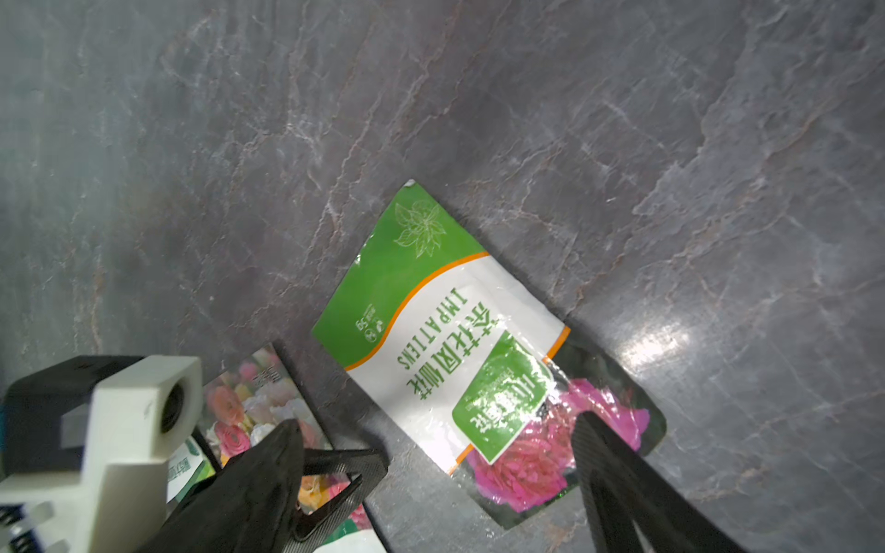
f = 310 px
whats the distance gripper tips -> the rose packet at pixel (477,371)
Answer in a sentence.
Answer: From the fingertips, the distance to the rose packet at pixel (477,371) comes to 0.057m.
